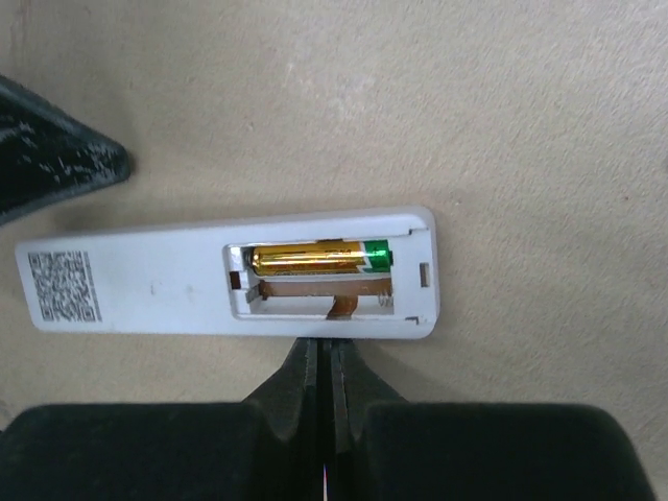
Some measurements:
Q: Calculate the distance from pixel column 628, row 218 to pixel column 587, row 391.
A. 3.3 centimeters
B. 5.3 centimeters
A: B
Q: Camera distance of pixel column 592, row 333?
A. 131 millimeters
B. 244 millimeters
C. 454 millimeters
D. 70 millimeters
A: A
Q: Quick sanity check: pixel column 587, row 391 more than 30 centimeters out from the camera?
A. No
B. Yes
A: A
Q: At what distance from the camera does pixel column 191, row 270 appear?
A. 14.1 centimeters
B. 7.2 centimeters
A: A
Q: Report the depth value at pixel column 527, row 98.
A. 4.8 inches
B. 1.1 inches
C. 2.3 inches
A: A
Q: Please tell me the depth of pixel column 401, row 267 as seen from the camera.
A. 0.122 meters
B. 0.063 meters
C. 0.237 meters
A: A
